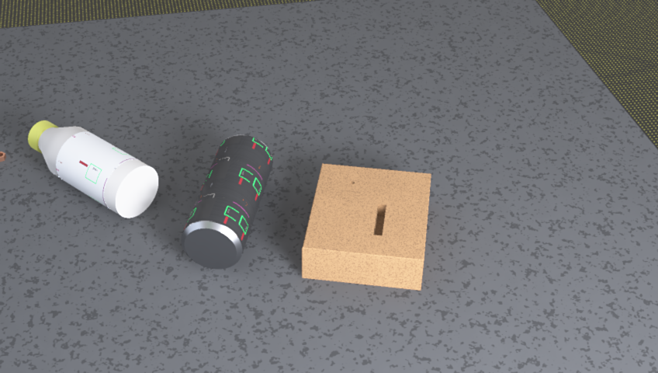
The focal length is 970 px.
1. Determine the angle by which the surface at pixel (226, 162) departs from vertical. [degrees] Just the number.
75
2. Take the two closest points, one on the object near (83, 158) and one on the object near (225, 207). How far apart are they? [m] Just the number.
0.045
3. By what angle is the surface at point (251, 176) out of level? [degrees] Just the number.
43
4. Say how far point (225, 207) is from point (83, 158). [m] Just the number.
0.154
